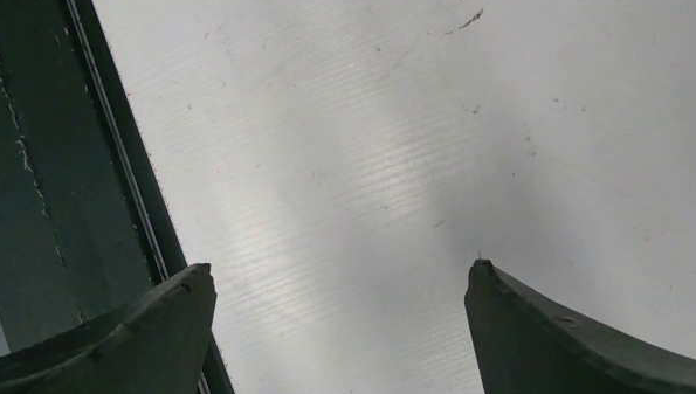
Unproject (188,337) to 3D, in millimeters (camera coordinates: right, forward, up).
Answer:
(-39, 123, -35)

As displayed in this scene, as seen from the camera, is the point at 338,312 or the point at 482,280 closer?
the point at 482,280

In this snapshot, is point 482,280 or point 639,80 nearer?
point 482,280

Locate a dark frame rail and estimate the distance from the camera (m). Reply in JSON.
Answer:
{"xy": [23, 140], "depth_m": 0.367}

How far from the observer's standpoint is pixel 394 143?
0.322m

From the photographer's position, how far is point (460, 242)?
315 mm

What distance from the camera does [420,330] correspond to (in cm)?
31.8

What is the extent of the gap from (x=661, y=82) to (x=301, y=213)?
230 mm

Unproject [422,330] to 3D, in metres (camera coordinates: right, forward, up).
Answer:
(0.047, 0.318, -0.085)

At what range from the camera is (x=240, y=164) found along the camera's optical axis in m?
0.339

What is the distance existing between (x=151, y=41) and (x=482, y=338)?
1.029ft

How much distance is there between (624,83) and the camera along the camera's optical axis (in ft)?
0.986

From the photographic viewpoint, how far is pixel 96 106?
0.359 metres

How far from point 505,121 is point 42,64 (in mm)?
326

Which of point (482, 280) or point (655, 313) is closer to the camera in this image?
point (482, 280)

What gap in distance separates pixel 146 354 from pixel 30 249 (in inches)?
13.07

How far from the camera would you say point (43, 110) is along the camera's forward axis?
0.365 m

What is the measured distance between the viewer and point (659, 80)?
0.297 meters
